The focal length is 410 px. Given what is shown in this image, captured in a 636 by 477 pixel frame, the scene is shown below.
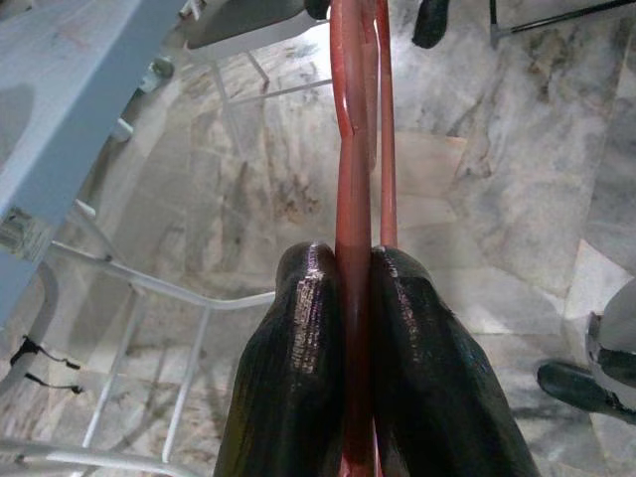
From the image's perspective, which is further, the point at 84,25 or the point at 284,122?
the point at 284,122

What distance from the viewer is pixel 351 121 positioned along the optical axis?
101mm

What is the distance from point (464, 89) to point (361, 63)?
122.1cm

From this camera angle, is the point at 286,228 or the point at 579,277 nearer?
the point at 579,277

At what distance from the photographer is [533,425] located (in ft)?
2.347

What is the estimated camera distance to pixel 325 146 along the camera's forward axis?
1.208m

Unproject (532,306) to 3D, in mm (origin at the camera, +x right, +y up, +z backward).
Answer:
(443, -144, -834)

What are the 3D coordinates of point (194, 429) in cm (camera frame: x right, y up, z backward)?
(-28.4, -43.3, -89.8)

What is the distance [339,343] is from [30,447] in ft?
2.477

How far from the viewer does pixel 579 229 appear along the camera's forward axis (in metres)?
0.886

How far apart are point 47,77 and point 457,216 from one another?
0.852 metres

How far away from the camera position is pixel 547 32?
1.200 meters

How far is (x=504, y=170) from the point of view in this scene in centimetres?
101.1

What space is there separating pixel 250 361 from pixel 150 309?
115.3cm

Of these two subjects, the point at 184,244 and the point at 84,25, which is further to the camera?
the point at 184,244

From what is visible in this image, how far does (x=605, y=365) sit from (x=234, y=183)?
1050 mm

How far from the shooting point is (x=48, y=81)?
0.391m

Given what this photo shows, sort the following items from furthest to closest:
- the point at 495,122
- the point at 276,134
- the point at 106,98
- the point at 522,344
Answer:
the point at 276,134
the point at 495,122
the point at 522,344
the point at 106,98

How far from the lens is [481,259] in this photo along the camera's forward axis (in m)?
0.912

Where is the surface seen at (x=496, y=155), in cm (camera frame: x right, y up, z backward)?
(45.8, 21.4, -103.9)

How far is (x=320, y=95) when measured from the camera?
1.336 metres

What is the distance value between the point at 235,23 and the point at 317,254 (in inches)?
42.70

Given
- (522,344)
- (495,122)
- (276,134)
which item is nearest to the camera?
(522,344)
